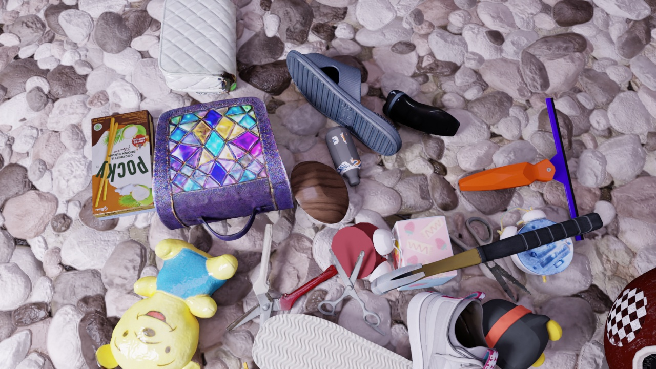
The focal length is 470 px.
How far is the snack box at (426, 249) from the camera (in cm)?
74.1
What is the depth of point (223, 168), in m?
0.71
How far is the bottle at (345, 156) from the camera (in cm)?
82.7
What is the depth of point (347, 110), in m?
0.81
